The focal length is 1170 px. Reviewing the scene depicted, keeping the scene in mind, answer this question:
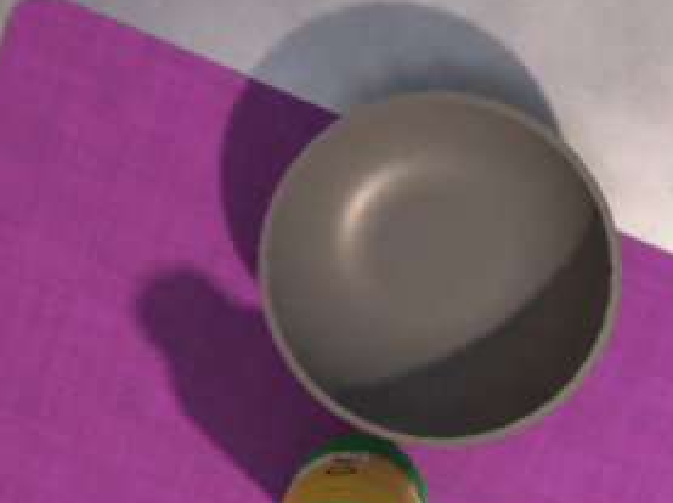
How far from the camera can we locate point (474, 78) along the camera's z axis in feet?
1.244

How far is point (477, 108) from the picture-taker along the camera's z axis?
354 mm

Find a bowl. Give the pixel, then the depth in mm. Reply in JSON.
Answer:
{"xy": [440, 268], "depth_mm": 388}

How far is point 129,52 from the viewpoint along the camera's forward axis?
39.3cm

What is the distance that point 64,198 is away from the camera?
40.6cm

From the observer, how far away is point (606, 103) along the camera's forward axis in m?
0.374
